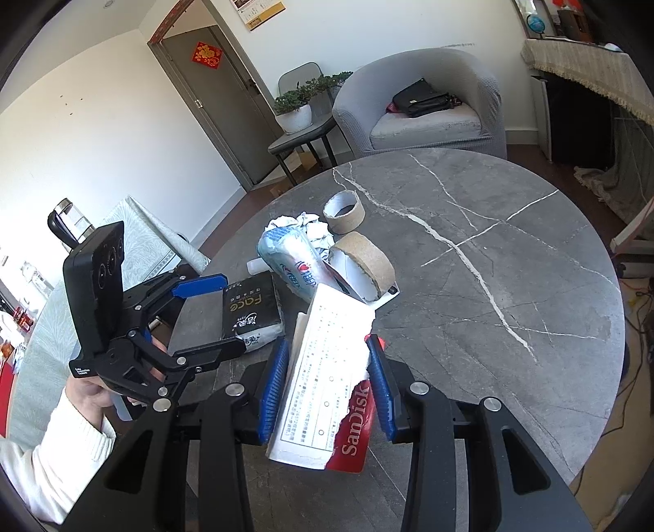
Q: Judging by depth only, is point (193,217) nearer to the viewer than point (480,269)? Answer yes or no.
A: no
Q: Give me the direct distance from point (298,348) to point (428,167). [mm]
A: Estimated: 282 millimeters.
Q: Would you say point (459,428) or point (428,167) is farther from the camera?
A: Point (428,167) is farther.
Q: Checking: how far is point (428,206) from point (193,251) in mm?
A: Roughly 726 millimeters in a straight line.
